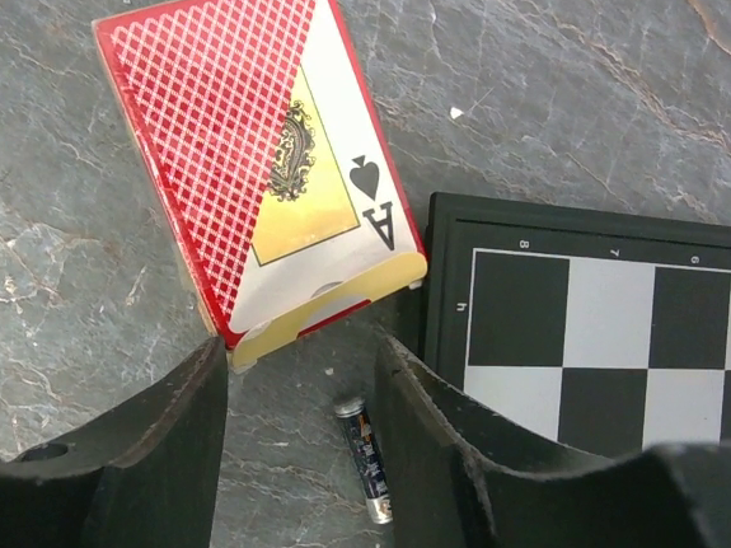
- how much farther is the surface at x=336, y=242 compared to the surface at x=93, y=445
I need it in centimeters. Return JSON.
- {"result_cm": 8.0}
- is the surface at x=608, y=47 behind the surface at x=502, y=265 depth-wise
Return JSON.
- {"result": true}
- How far away from the viewer does the surface at x=309, y=137 sit, in centimeters? Return JSON.
- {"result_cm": 15.0}
- How much distance separates the camera from the surface at x=690, y=167, in centimeters? Return JSON.
- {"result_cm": 23.1}
- What's the camera's distance to the surface at x=702, y=131, in centimeters? Return JSON.
- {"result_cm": 23.3}
